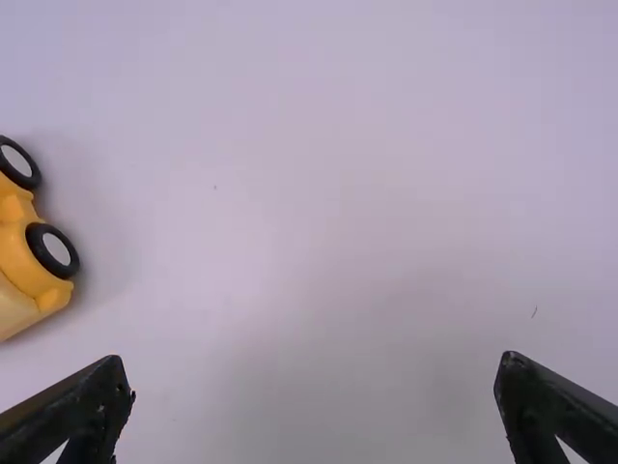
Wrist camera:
Q: fingertips to the yellow car at (40, 260) under 200 millimeters? Return a boolean.
A: True
